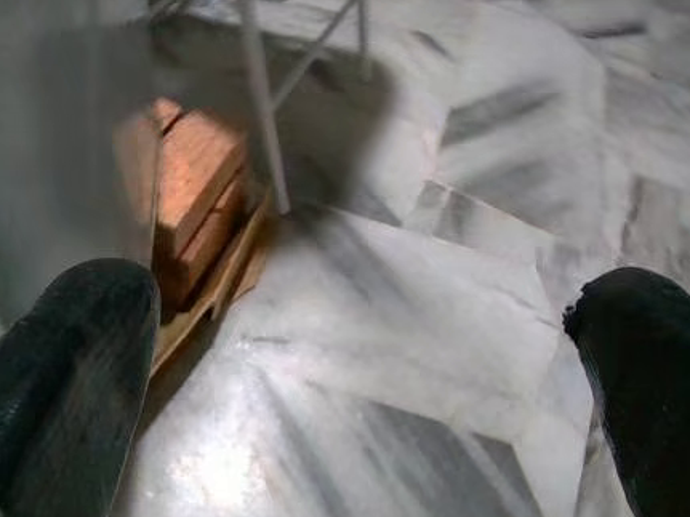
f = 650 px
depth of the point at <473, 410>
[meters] 0.890 m
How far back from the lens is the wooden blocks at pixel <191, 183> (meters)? 0.794 m
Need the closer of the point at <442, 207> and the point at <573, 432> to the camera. the point at <573, 432>
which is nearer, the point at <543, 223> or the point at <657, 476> the point at <657, 476>
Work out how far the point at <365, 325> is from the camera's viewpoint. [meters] 0.941 m
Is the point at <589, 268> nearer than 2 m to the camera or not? yes
